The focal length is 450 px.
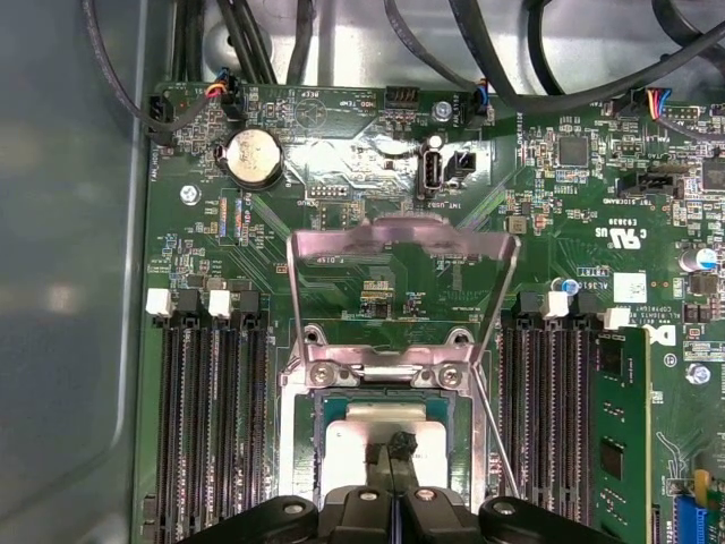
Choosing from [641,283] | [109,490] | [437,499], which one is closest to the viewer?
[437,499]

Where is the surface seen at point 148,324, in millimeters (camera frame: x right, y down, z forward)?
(-78, 17, 164)

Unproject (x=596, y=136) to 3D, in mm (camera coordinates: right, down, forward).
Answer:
(93, -56, 176)

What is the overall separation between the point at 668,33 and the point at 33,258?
226mm

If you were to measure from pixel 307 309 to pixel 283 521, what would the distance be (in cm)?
8.6

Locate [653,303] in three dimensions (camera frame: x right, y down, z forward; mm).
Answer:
(114, 10, 173)

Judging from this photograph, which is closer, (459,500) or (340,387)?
(459,500)

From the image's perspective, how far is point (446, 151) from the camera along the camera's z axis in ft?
0.569

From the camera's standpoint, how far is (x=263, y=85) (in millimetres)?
172

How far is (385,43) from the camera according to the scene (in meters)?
0.190

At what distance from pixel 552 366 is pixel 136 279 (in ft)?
0.514

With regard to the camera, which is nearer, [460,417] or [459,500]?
[459,500]

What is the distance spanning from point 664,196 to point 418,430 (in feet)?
0.435

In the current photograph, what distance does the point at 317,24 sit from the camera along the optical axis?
19.0 cm

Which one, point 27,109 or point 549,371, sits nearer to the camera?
point 27,109

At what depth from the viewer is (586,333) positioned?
165mm

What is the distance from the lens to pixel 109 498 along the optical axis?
0.150m

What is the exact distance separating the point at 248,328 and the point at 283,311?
0.60 inches

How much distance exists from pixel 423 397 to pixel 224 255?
0.296ft

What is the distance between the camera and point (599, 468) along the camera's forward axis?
0.519 feet

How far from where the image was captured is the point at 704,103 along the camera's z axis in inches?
7.02

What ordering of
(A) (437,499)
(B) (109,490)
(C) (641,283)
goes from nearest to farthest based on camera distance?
(A) (437,499) → (B) (109,490) → (C) (641,283)

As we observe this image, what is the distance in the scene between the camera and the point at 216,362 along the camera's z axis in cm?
16.3
